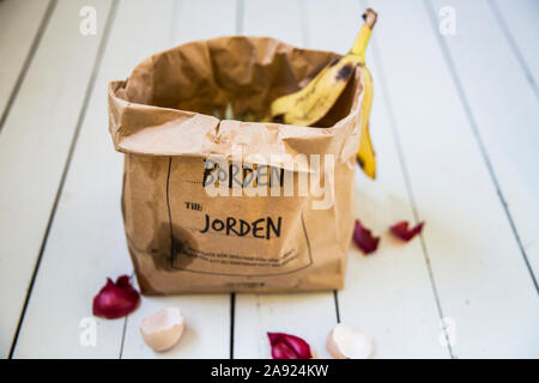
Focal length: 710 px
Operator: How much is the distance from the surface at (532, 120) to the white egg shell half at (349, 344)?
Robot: approximately 0.377 m
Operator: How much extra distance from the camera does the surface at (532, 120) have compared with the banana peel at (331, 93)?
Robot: approximately 0.209 m
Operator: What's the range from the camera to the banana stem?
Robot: approximately 0.625 m
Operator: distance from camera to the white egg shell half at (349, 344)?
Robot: approximately 0.637 m
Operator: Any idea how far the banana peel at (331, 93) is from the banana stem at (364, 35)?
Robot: approximately 0.060 m
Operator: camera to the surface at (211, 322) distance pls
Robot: approximately 0.656 m
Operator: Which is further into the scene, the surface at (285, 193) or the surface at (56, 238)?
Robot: the surface at (56, 238)
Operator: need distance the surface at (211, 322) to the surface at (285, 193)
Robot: approximately 0.158 m
